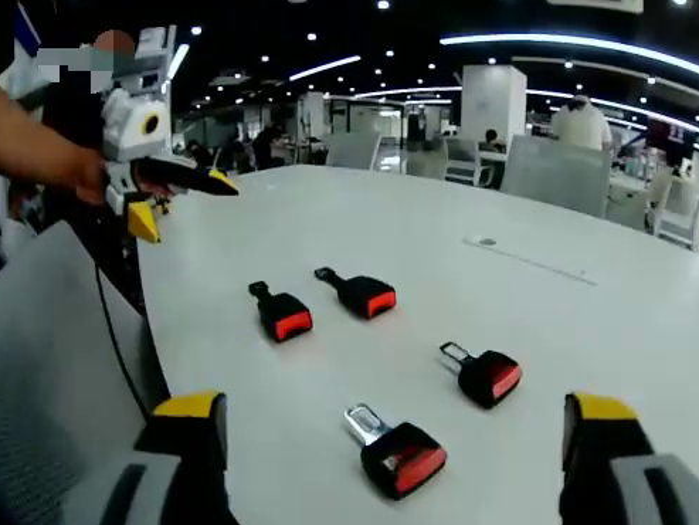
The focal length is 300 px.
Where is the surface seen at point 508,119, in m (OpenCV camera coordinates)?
(2.341, -2.186, 3.683)

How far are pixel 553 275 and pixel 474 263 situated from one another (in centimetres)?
14.1

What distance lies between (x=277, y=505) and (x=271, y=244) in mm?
530

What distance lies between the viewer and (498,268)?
17.65 inches

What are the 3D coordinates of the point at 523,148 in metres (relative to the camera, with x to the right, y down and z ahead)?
(0.684, -0.464, 0.984)

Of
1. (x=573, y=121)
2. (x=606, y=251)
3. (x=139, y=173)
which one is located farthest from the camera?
(x=573, y=121)

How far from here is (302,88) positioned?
5877 mm

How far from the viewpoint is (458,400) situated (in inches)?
8.87

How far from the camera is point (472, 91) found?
4.029 metres

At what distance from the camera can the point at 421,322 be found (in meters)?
0.338

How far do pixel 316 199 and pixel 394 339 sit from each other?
0.805m

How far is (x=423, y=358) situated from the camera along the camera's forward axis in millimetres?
282

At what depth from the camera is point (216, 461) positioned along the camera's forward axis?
0.071 meters

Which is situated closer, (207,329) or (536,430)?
(536,430)

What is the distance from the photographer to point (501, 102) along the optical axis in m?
3.701

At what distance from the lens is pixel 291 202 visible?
102.0 centimetres

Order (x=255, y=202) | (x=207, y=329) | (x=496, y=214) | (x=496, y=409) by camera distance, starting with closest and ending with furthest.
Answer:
(x=496, y=409)
(x=207, y=329)
(x=496, y=214)
(x=255, y=202)

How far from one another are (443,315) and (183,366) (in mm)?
312

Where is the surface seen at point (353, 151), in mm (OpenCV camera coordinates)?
(15, -654, 1676)

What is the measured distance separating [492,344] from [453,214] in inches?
21.14

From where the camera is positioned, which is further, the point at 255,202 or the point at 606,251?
the point at 255,202

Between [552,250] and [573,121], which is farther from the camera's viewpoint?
[573,121]

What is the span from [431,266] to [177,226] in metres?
0.829
